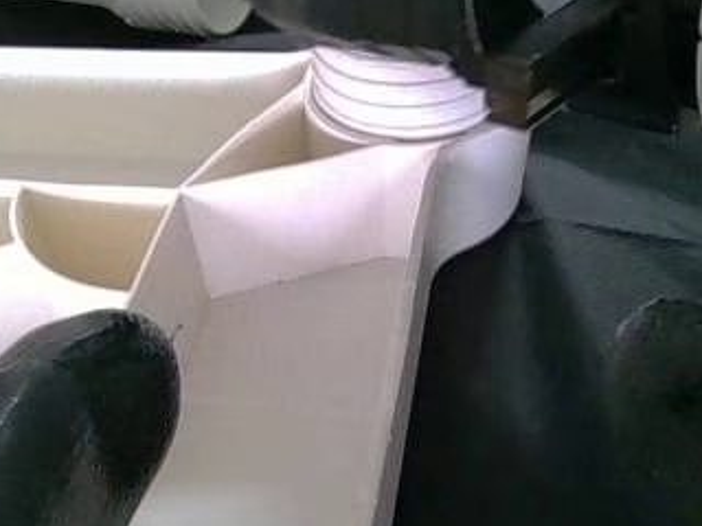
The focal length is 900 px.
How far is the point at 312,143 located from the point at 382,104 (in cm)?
2.5

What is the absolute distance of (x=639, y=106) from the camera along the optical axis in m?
0.137

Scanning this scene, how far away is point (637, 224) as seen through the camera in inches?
8.88

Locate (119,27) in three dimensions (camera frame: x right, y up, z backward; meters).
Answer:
(-0.073, 0.074, -0.283)

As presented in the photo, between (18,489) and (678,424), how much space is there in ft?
0.205

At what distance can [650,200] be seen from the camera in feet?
0.760

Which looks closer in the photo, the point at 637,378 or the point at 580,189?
the point at 637,378

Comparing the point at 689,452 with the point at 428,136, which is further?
the point at 428,136

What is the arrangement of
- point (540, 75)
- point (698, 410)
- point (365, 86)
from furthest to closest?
point (365, 86), point (540, 75), point (698, 410)

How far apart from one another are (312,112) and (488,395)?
0.236 ft

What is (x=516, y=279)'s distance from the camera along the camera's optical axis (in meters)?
0.213

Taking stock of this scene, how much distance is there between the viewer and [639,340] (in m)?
0.098

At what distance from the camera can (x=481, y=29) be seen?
13.2cm

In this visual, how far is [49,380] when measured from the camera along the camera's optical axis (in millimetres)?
75

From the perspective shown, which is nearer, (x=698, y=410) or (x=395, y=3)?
(x=698, y=410)

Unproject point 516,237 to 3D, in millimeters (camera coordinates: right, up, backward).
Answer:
(41, 6, -223)

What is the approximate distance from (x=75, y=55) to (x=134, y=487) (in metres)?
0.157

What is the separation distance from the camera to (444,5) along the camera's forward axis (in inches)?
5.17

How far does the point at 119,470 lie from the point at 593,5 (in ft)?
0.309

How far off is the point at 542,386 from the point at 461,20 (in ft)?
0.296

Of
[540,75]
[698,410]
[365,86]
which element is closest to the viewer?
[698,410]

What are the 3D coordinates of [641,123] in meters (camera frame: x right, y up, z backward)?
(0.045, 0.021, -0.140)

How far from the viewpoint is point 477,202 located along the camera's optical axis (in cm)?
20.1
